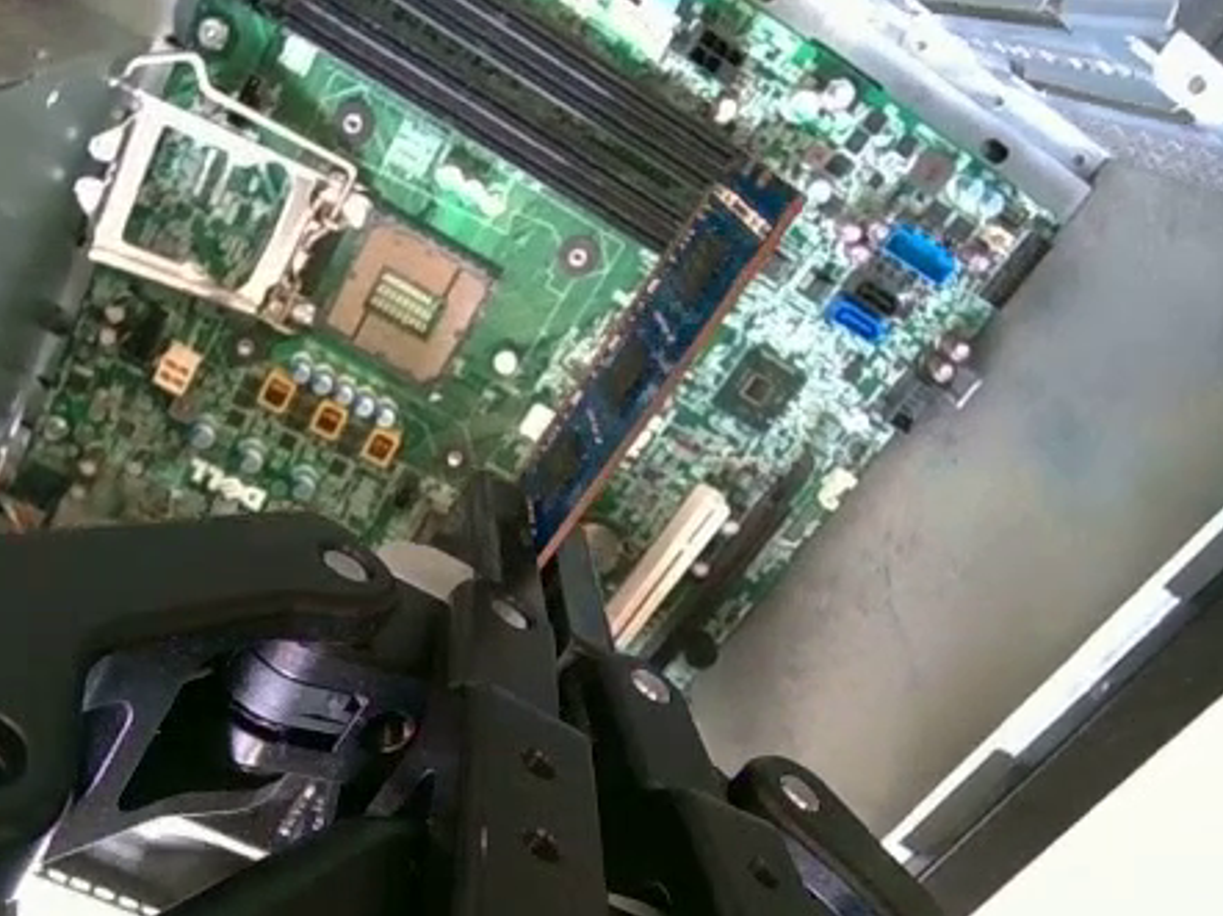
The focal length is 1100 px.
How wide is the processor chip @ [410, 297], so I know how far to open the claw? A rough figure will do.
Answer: 39 mm
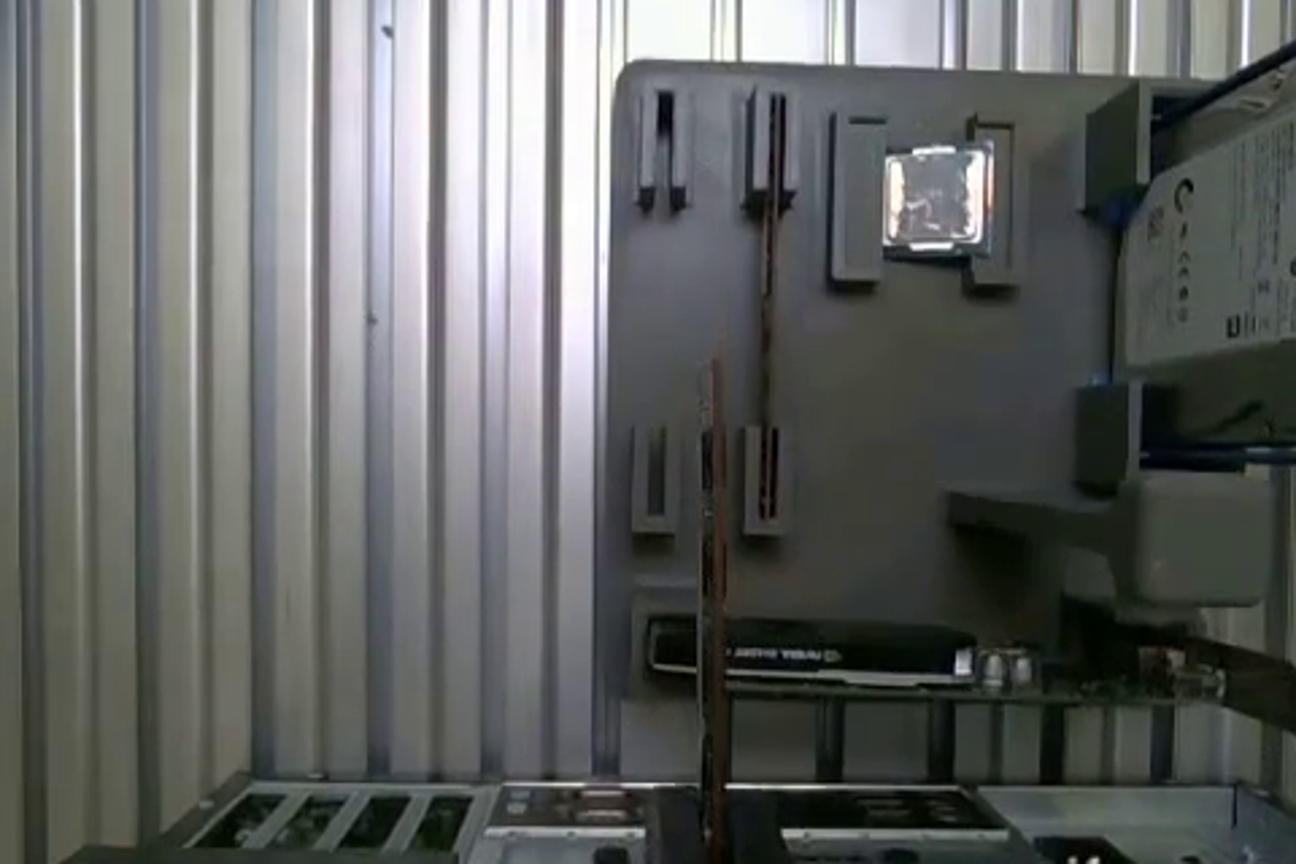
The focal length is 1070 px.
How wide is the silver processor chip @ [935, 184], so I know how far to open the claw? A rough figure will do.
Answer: 35 mm
